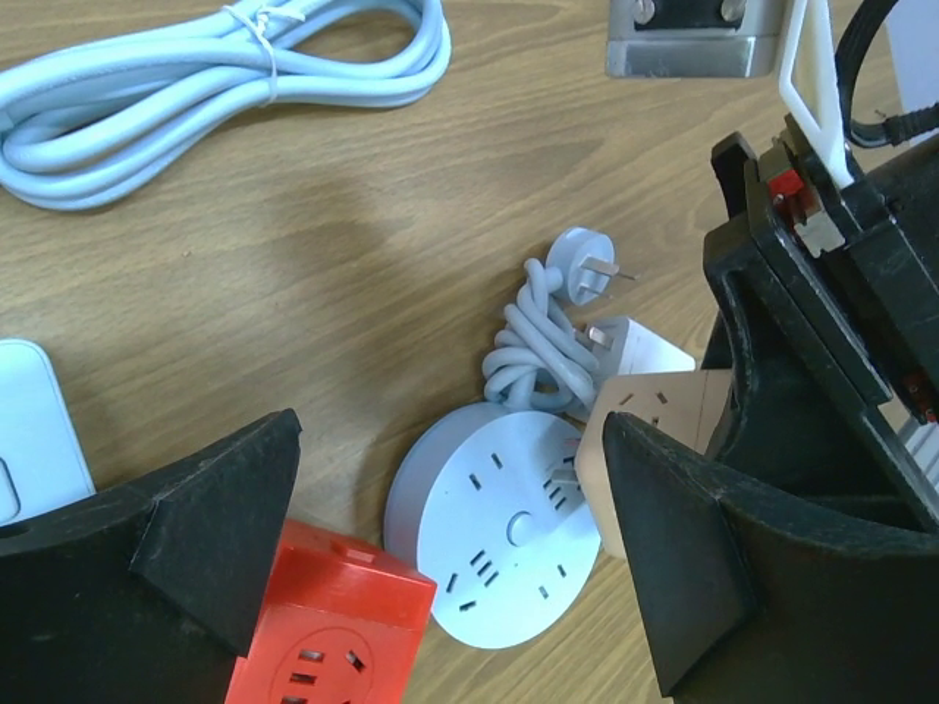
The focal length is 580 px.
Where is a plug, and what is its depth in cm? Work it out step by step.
Pixel: (581, 253)
Edge pixels: (564, 233), (600, 296)
Apparent size = √((600 − 564)² + (296 − 233)²) = 73 px
True size ≈ 3.6 cm
Distance = focal length × true size / apparent size = 580 × 3.6 / 73 = 28.6 cm
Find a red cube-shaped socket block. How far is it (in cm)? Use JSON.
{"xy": [346, 609], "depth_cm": 16.9}
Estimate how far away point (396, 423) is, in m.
0.245
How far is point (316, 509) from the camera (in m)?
0.225
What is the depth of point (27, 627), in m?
0.061
